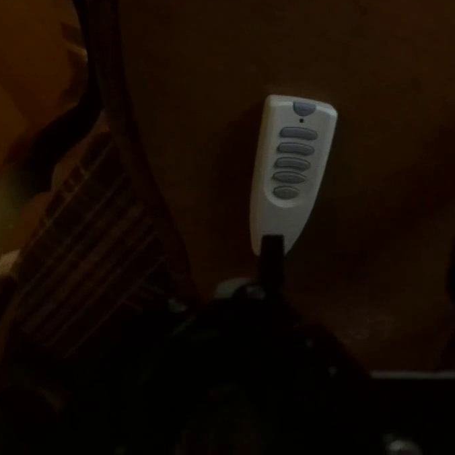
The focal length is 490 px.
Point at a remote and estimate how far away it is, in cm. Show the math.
Position in the image: (297, 127)
Edges: (254, 171), (320, 183)
Size in pixels = √((320 - 254)² + (183 - 171)²) = 67 px
Actual size ≈ 4.9 cm
Distance from the camera = focal length × actual size / size in pixels = 490 × 4.9 / 67 = 35.8 cm
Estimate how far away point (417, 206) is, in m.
0.411
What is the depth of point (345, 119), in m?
0.360
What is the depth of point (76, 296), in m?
0.794
